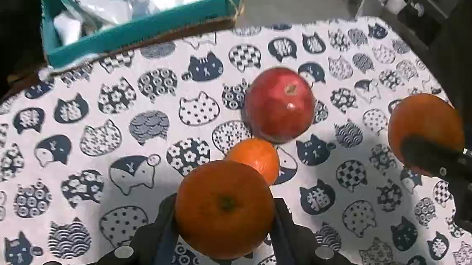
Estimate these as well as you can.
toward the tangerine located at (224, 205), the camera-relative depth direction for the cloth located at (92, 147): closer
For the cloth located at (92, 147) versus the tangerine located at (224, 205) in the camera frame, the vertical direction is up.
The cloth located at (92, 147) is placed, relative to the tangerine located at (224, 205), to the left in this shot.
